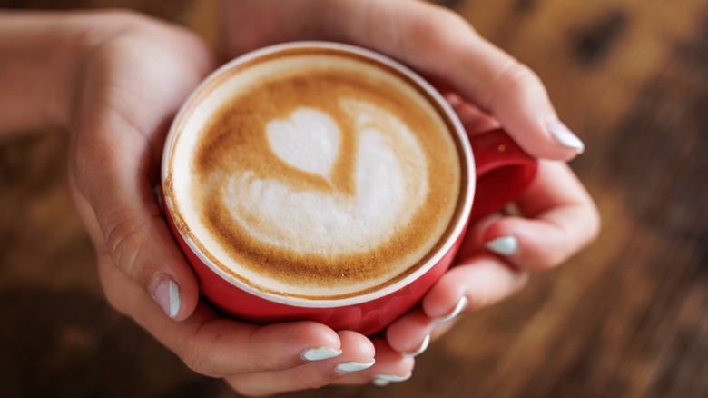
Prompt: Please report the distance between the lens and the mug handle. Answer in millimetres. Number only.
Response: 387

Prompt: Going by depth from the camera, is the red ceramic cup the nearer one relative to the spot at pixel 32,309? Yes or no?
Response: Yes

Prompt: I need to know which is nearer the camera, the mug rim or the spot at pixel 649,170.
Response: mug rim

Prompt: How distant is the mug handle located at 499,172 from the spot at pixel 64,94 (millimetres)? Number only.
Response: 177

Prompt: What distance separates the spot at pixel 550,321 from the camera (millimetres)? Number only.
Response: 467

Prompt: Tell me how far into the scene the spot at pixel 64,94 sits, measured from the camera. Answer in millimetres. Number only.
Response: 445

Prompt: Between the mug rim located at 378,60 and the red ceramic cup located at 388,301, how far is it (millimetres)? Number only.
Response: 89

